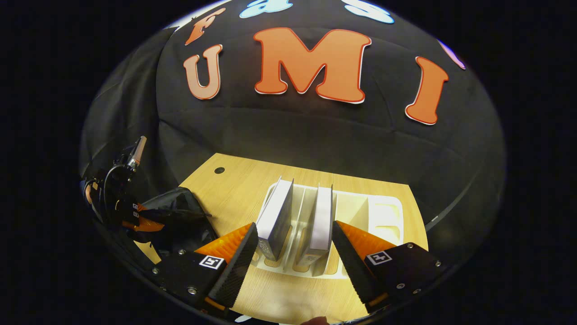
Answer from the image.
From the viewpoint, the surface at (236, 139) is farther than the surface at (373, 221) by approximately 39.1 cm.
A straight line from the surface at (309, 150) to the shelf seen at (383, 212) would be 40.6 cm long.
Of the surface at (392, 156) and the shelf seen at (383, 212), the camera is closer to the shelf seen at (383, 212).
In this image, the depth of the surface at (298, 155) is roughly 64.6 cm.
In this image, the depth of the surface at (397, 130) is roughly 41.1 cm.
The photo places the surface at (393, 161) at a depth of 50.2 cm.
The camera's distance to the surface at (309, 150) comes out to 60.9 cm.
